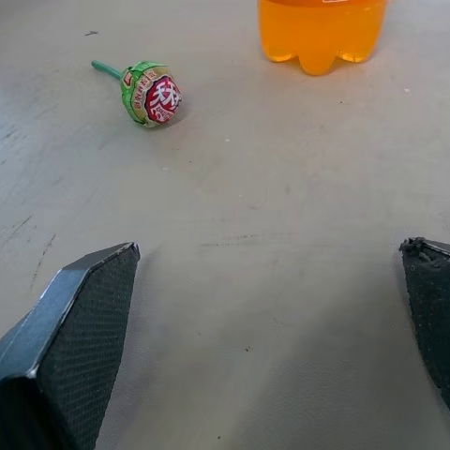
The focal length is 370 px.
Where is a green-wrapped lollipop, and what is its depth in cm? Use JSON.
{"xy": [150, 91], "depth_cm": 14.7}
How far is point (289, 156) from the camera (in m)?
0.139
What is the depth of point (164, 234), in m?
0.121
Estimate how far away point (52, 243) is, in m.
0.125
